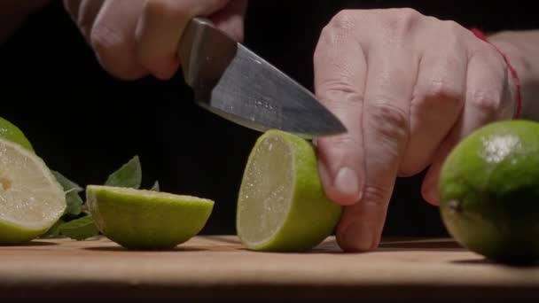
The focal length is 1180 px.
Is it the lime slice @ (146, 216) or the red bracelet @ (509, 67) that's closer to the camera?

The lime slice is closest.

Does a 2.1 centimetres opening suffice to grasp the knife @ (247, 86) across its width?

nope

how long is the lime slice @ (146, 216)
Report lengths in centimetres.

About 4.8 centimetres.

Based on this photo, what's the distance between the red bracelet @ (509, 67) and the lime slice @ (146, 216)? Report lengths in centimetres.

The distance is about 20.4 centimetres.

